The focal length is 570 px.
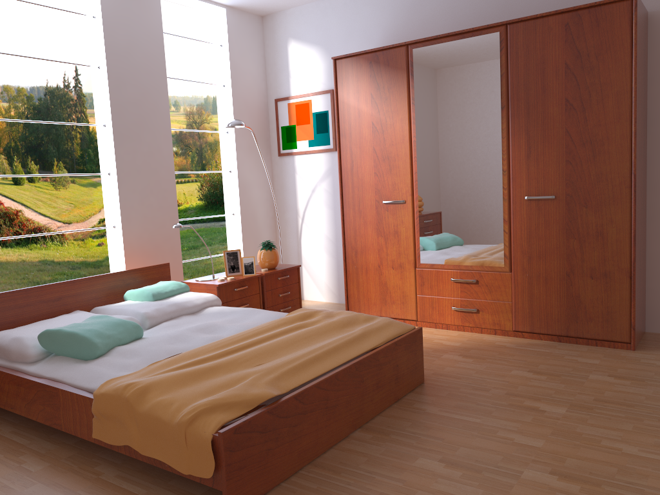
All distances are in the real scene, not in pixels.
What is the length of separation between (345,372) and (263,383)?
389mm

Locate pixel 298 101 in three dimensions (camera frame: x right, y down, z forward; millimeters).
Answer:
(-276, -1290, 5050)

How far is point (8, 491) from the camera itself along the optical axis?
210 cm

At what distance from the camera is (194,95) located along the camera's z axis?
6600mm

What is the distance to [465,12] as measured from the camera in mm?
4111

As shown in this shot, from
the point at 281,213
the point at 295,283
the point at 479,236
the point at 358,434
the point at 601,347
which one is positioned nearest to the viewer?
the point at 358,434

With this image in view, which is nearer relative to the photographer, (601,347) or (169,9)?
(601,347)

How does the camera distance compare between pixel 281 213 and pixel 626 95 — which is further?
pixel 281 213

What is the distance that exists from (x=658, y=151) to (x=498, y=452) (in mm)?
2358

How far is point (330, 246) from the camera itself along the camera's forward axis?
5051 mm

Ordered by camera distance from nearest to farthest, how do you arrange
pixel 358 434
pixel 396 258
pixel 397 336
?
1. pixel 358 434
2. pixel 397 336
3. pixel 396 258

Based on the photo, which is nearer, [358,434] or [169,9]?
[358,434]

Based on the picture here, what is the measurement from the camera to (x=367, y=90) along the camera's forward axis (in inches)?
163

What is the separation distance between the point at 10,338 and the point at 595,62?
3452mm

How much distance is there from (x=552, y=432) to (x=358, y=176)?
2411 millimetres

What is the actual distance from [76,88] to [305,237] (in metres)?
2.87

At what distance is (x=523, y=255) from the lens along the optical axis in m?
3.62

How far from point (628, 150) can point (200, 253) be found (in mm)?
4825

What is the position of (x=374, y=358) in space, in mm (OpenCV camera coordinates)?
(201, 497, 2570)

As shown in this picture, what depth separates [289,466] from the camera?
2.08 meters

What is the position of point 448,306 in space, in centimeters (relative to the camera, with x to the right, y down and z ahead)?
(83, 41, 397)

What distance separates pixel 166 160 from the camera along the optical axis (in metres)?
4.34

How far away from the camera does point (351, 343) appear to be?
264 cm
